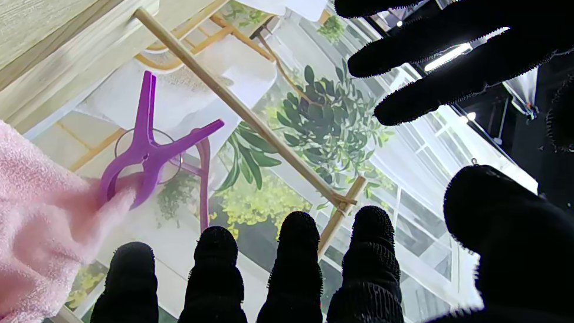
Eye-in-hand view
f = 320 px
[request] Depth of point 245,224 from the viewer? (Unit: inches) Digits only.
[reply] 22.3
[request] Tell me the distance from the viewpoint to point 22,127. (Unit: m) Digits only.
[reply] 0.378
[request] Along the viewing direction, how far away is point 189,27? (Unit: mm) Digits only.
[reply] 632
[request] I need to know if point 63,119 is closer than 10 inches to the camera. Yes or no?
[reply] no
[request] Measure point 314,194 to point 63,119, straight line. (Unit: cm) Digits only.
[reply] 45.6
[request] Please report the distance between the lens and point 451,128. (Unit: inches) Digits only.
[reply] 36.6
